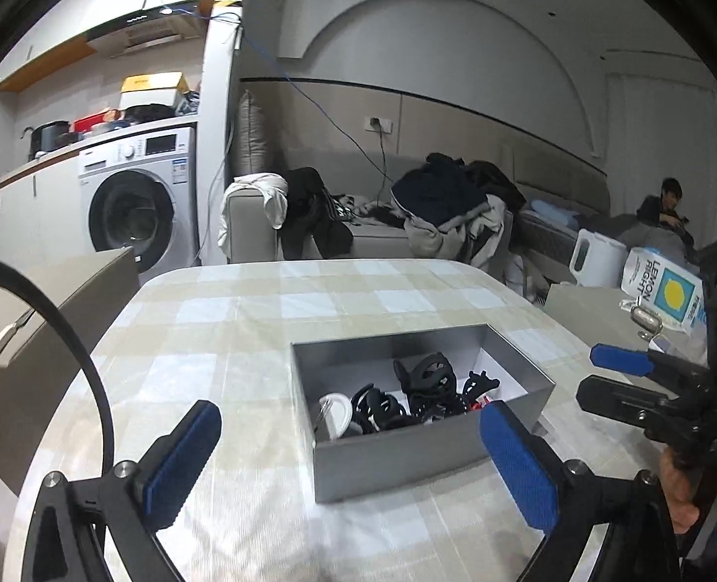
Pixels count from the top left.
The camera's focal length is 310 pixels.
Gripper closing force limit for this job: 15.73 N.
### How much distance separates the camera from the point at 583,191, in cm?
229.7 centimeters

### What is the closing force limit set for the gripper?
The gripper's closing force limit is 15.73 N.

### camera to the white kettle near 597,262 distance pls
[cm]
76.9 centimeters

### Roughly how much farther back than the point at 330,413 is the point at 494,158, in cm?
182.4 centimeters

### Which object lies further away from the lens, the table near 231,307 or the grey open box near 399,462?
the table

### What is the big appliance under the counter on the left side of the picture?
A front-loading washing machine.

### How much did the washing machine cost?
Can't tell from a photo.

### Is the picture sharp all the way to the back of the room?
No, the far parts of the room look softer and less detailed than the table area.

